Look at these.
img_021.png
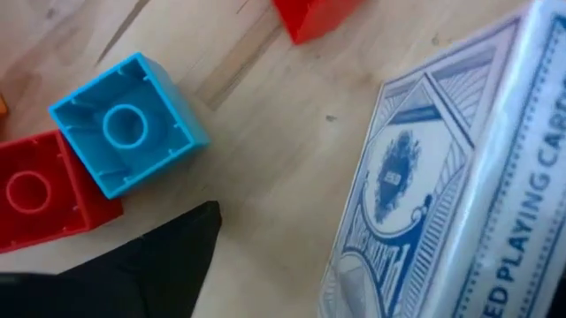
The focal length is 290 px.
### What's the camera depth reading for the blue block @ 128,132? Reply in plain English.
It's about 88 mm away.

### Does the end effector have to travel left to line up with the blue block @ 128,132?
Yes.

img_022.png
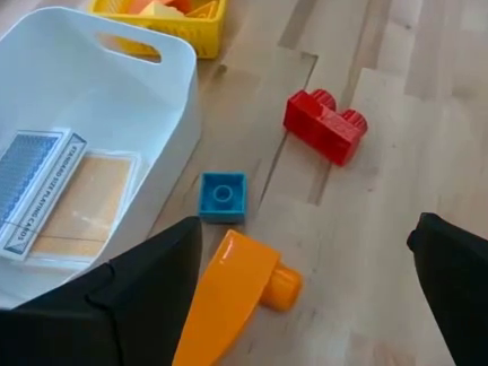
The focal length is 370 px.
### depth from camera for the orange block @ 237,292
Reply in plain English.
About 221 mm.

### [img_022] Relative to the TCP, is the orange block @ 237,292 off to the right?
No.

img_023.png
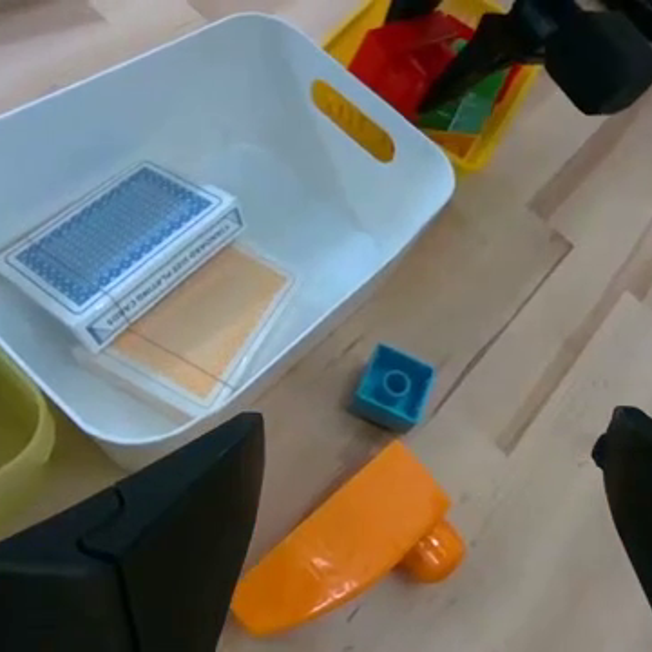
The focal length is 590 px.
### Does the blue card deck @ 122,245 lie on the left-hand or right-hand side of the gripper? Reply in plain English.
Left, judging by the image.

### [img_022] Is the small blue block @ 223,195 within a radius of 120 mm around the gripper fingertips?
No.

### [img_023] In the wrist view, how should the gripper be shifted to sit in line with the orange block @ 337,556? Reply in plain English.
Needs 27 mm left and 107 mm down to point at the orange block @ 337,556.

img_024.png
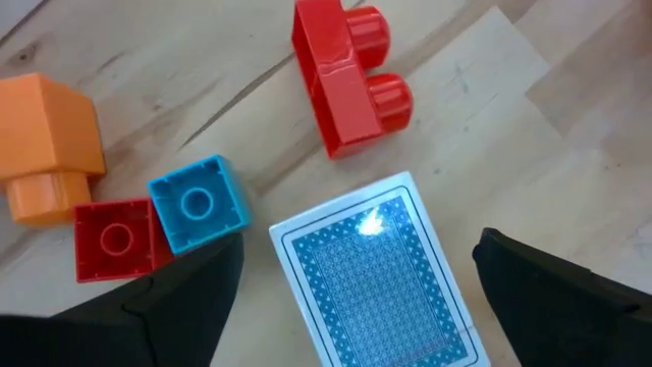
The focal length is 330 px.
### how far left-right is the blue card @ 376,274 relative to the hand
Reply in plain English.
Probably 10 mm right.

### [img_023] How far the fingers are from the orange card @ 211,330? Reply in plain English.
Around 180 mm to the orange card @ 211,330.

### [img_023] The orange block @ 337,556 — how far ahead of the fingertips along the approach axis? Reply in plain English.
Approximately 90 mm.

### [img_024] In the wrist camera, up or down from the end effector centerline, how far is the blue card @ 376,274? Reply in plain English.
27 mm down relative to the gripper axis.

